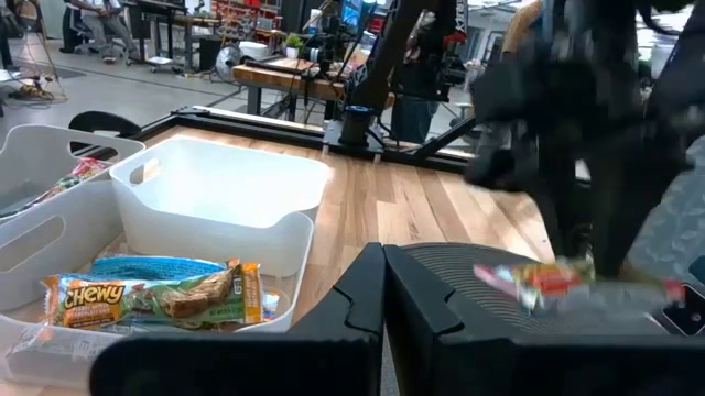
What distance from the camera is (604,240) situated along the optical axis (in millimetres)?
207

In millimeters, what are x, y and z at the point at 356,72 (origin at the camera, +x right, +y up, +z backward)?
(2, 250, -686)

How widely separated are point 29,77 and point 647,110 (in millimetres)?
4253

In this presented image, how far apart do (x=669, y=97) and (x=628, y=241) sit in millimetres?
81

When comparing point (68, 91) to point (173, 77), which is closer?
point (68, 91)

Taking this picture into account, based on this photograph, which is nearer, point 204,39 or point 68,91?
point 68,91

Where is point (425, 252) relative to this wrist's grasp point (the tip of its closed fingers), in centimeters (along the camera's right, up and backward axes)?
(7.7, -4.4, -33.5)

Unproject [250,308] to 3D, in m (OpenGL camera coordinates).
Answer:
(-0.075, -0.077, -0.254)

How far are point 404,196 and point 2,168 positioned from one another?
0.515 m

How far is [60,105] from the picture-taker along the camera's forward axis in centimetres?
287.2

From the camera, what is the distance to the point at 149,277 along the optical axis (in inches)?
11.27

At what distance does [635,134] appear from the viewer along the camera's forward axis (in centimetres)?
19.8

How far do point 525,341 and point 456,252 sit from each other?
44.3 cm

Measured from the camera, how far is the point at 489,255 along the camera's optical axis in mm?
465

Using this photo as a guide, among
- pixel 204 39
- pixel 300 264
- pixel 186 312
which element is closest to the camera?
pixel 186 312

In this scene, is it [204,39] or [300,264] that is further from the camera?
[204,39]

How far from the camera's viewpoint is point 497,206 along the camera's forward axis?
0.646 m

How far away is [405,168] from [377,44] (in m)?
0.254

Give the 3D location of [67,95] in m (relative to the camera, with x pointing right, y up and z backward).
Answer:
(-2.383, 0.882, -2.920)

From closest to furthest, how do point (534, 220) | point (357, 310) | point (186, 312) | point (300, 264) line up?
point (357, 310)
point (186, 312)
point (300, 264)
point (534, 220)

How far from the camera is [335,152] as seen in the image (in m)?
0.751

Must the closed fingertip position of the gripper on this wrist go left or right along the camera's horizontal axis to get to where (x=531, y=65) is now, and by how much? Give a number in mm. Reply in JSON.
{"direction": "right", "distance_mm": 92}

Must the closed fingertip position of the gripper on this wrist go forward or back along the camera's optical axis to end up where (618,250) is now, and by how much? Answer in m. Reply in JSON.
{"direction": "forward", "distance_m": 0.096}

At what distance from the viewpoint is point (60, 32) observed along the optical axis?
3950mm

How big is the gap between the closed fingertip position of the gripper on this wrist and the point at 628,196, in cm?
17.6

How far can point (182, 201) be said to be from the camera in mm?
437

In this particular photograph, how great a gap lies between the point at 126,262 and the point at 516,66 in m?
0.324
